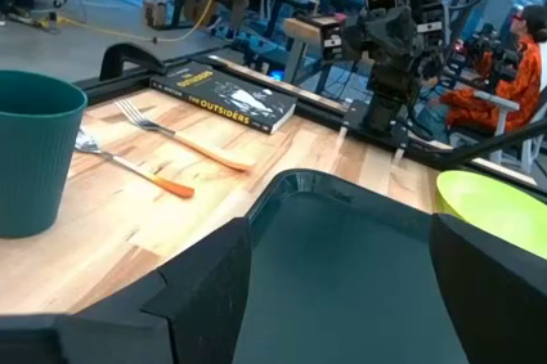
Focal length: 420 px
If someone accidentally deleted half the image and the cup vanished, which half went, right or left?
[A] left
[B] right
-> [A] left
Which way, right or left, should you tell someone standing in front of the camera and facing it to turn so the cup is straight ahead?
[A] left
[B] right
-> [B] right
